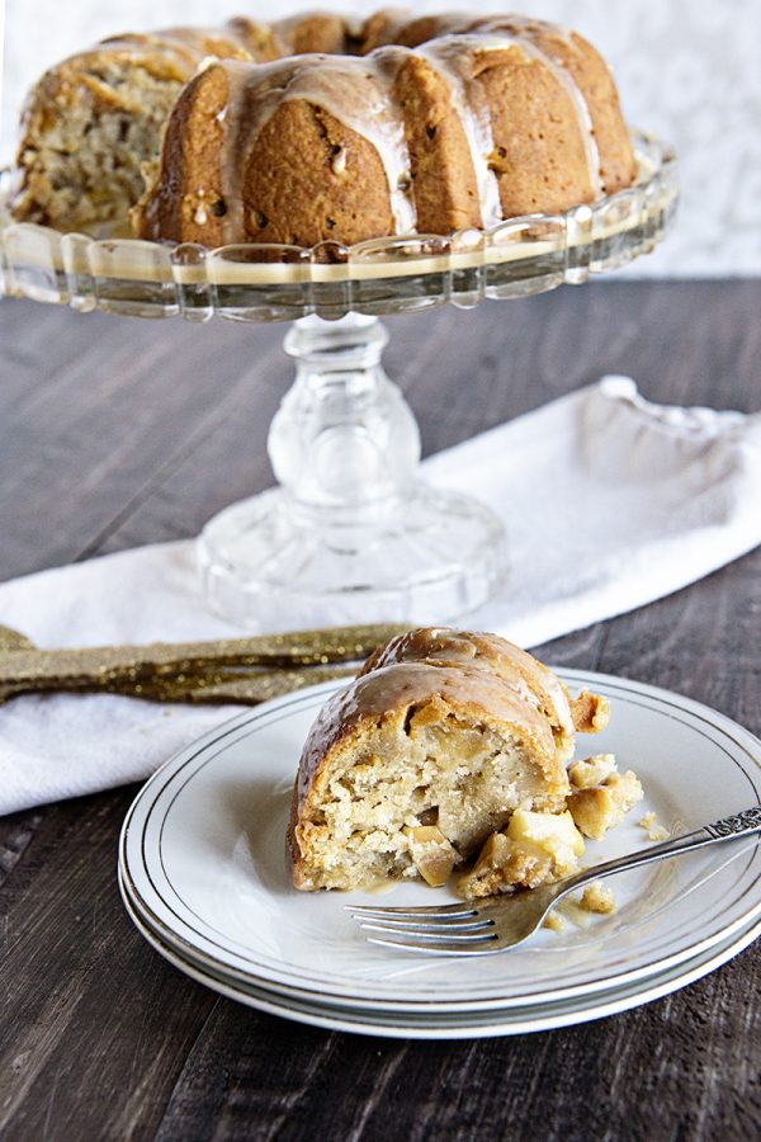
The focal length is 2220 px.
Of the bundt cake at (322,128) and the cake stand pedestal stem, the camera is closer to the bundt cake.
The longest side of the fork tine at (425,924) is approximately 42 millimeters.
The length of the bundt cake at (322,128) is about 228 millimeters.
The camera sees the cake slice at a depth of 686 millimeters.
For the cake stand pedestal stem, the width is 122 millimeters.
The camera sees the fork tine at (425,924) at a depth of 665 millimeters.
